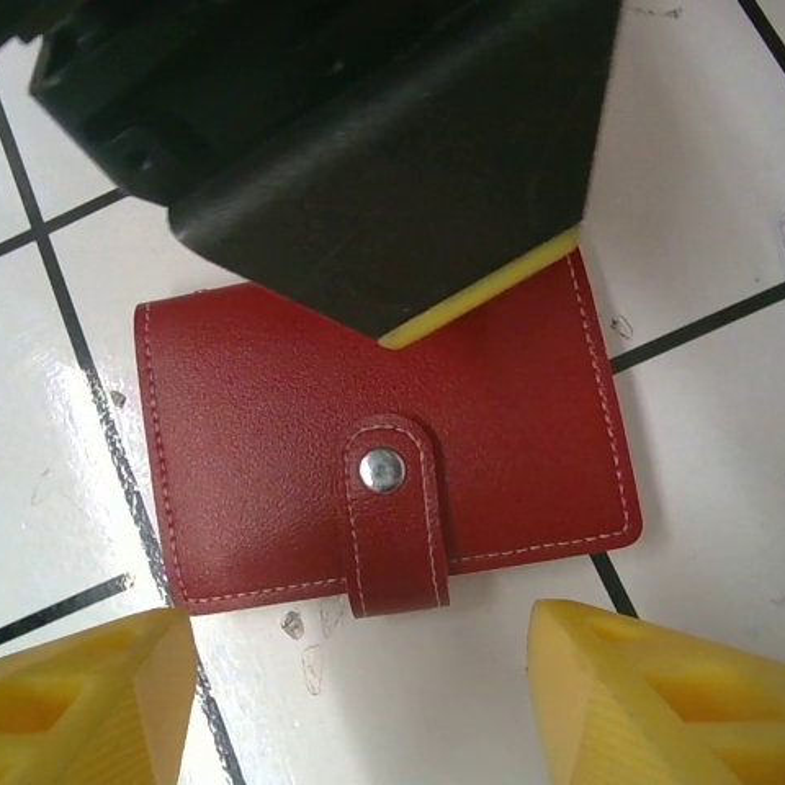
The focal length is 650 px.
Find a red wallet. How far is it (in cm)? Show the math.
Pixel: (329, 462)
Opposite edges: (153, 469), (618, 411)
Apparent size = √((618 − 153)² + (469 − 411)²) = 469 px
Real size ≈ 10.4 cm
Depth = focal length × real size ÷ apparent size = 650 × 10.4 ÷ 469 = 14.4 cm
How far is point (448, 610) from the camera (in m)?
0.153
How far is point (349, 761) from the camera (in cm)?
15.0
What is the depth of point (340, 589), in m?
0.141
